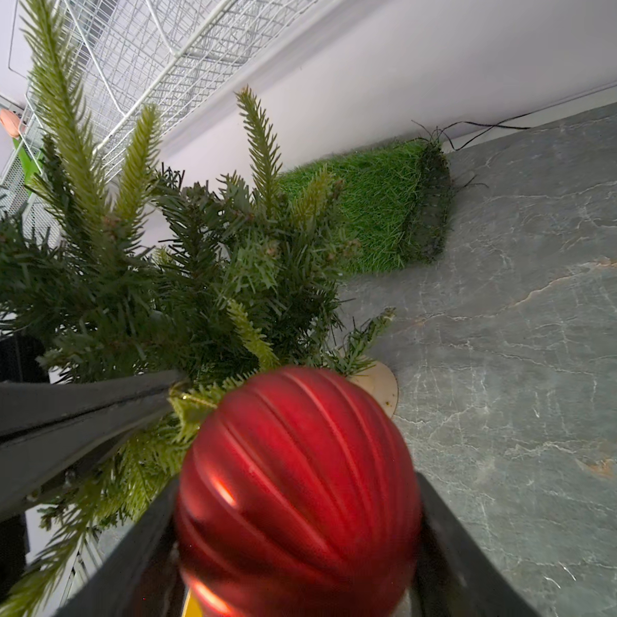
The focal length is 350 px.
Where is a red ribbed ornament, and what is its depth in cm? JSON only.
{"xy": [297, 515], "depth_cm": 6.7}
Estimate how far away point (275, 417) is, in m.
0.075
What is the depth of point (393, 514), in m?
0.070
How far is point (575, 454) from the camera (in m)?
0.257
